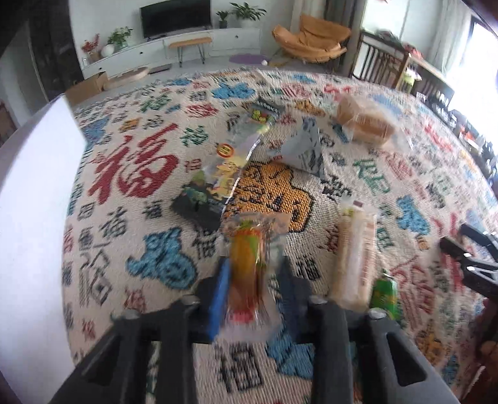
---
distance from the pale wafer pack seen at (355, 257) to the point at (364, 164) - 13.9 cm
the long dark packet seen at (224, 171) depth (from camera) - 18.0 cm
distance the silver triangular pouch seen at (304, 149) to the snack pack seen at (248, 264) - 12.4 cm
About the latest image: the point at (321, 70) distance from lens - 184.0 cm
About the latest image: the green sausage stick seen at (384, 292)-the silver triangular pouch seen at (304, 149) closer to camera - The green sausage stick
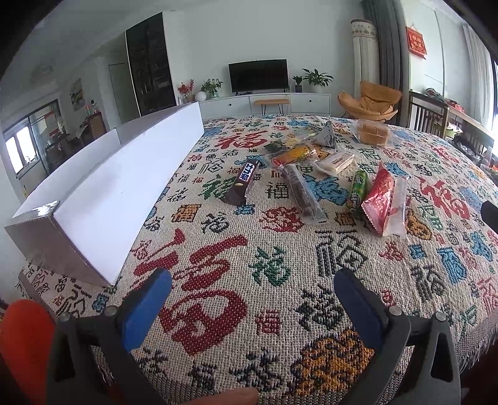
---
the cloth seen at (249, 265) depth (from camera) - 16.9 cm
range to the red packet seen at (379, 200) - 18.2 cm
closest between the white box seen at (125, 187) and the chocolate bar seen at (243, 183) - The white box
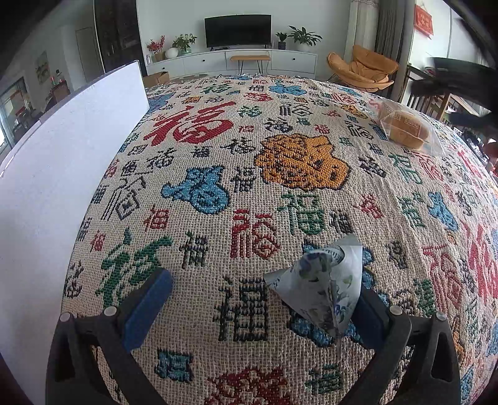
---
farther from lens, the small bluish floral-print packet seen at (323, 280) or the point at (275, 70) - The point at (275, 70)
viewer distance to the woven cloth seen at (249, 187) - 15.4 cm
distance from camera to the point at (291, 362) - 8.0 cm
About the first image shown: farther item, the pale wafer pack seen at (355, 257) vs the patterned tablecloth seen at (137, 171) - The patterned tablecloth
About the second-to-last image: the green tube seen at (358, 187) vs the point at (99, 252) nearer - The point at (99, 252)
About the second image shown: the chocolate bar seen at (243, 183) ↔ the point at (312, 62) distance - 306.4 cm
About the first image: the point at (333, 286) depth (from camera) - 12.8 cm
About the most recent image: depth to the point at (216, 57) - 190.1 cm
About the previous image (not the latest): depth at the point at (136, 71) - 218.3 cm
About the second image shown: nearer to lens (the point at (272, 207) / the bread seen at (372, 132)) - The point at (272, 207)
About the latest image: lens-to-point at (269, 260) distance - 11.8 cm
